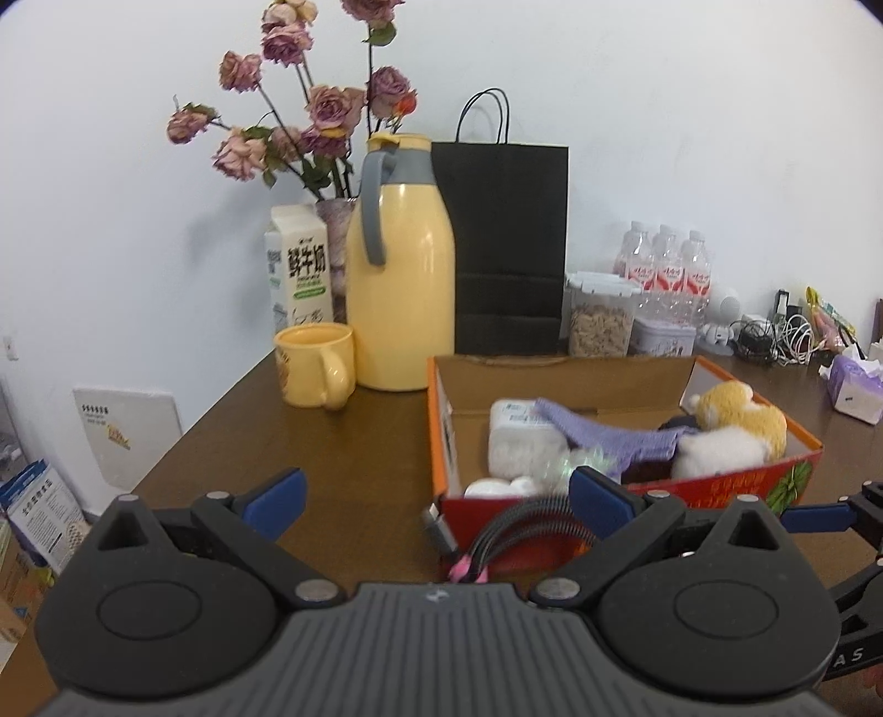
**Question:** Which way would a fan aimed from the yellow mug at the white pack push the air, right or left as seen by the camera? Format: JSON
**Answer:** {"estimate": "right"}

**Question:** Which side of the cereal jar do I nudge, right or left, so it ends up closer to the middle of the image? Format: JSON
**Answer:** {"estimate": "right"}

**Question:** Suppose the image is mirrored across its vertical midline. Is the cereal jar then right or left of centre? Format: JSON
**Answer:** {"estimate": "left"}

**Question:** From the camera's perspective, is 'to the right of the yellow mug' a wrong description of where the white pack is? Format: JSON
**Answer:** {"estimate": "no"}

